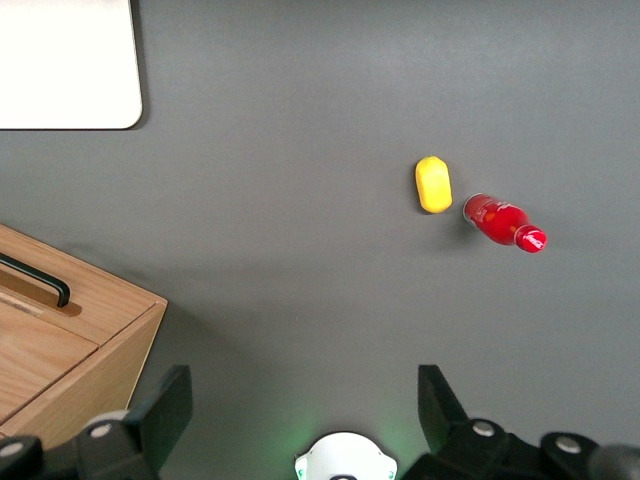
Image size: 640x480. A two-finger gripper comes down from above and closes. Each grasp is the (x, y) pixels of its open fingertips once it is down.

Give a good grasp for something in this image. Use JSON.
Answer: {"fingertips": [[503, 248], [538, 217]]}

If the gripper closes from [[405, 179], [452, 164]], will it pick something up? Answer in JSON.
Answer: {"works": true}

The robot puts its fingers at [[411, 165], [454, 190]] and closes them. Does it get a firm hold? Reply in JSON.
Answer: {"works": true}

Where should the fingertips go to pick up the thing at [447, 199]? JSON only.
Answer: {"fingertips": [[409, 189], [451, 179]]}

